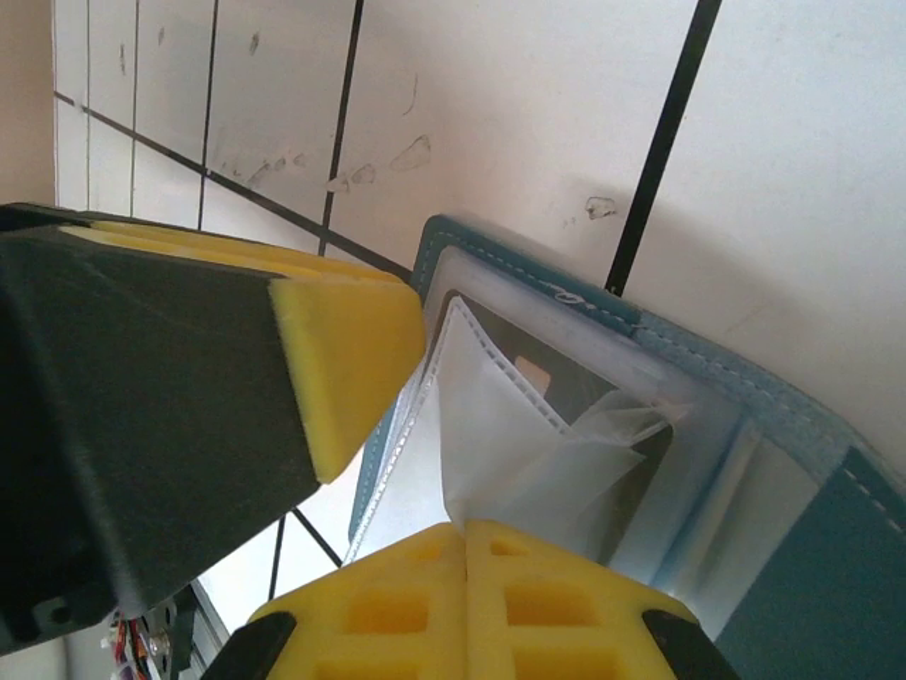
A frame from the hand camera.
To bring the fingertips to the dark credit card at (559, 386), the gripper must move 1.9 centimetres right, 1.6 centimetres up and 2.8 centimetres forward.
